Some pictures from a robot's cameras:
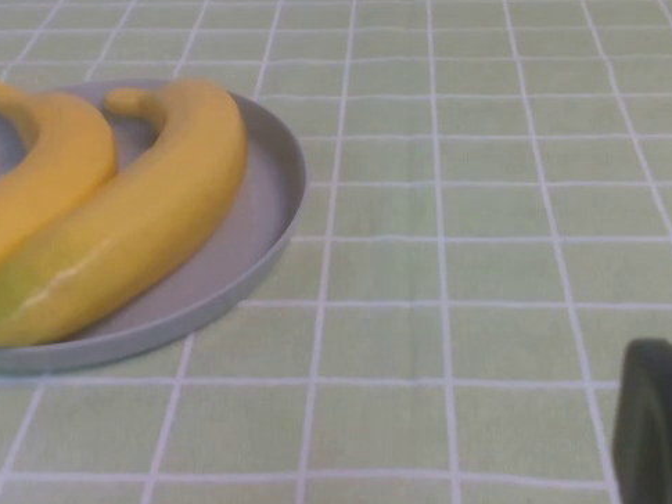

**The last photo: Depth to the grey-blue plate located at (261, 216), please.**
37.2 cm.

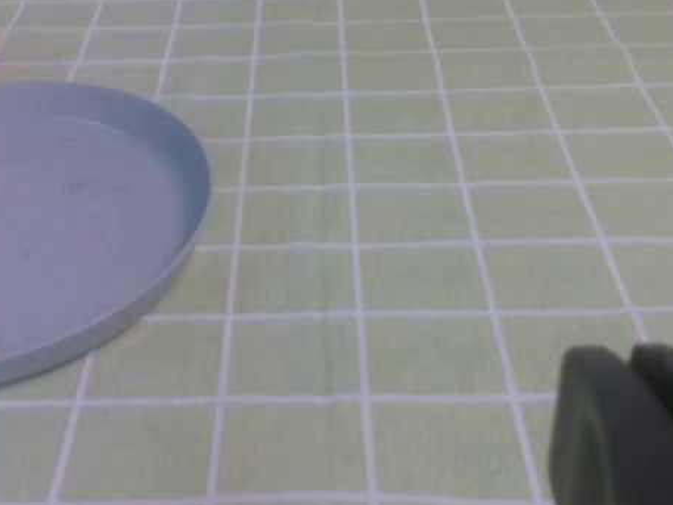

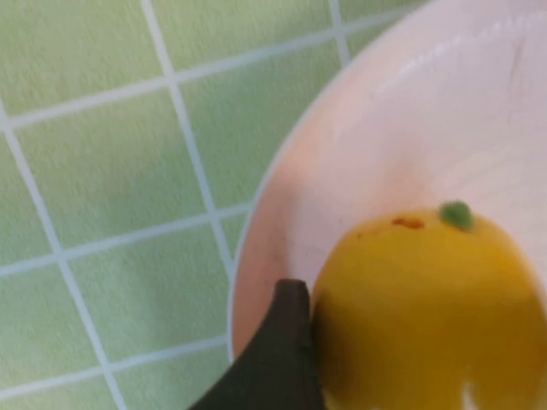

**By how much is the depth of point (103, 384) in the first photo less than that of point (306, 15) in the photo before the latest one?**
20.8 cm.

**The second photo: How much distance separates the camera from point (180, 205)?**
37.6 cm.

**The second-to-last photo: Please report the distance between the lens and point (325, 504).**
27.5 cm.

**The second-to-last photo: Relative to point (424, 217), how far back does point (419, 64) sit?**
9.7 cm.

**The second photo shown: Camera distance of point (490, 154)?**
41.1 cm.

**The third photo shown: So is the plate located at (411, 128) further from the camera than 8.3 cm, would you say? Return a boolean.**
True

